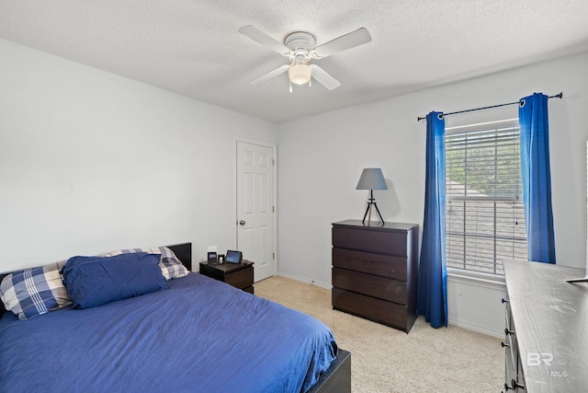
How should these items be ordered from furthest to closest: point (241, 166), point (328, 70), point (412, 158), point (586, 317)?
point (241, 166) > point (412, 158) > point (328, 70) > point (586, 317)

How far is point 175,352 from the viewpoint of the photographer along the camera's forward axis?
1.29 m

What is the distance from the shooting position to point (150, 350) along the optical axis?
51.4 inches

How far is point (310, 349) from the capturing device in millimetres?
1415

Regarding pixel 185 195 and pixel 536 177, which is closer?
pixel 536 177

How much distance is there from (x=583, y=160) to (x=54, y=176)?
4.24 meters

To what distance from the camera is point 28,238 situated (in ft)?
6.73

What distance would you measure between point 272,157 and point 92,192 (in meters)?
2.41

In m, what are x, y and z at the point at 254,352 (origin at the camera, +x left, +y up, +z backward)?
(0.19, -0.75, -1.29)

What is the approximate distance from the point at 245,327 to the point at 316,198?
8.25 feet

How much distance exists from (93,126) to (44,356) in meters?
1.88

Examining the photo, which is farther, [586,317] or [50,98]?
[50,98]

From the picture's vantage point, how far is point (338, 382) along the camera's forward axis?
1.52m

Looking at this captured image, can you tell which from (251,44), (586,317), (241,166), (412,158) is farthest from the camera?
(241,166)

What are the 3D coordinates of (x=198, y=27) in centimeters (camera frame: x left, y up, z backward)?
(64, 113, -179)

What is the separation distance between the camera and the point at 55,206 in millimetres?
2174

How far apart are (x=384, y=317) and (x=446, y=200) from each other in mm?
1367

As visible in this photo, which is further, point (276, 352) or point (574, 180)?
point (574, 180)

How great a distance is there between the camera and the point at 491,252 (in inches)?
101

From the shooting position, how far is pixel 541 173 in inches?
85.5

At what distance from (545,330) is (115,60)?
10.3 ft

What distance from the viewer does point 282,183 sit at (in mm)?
4258

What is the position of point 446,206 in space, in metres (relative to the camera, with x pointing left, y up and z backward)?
(-1.60, -0.11, -2.80)
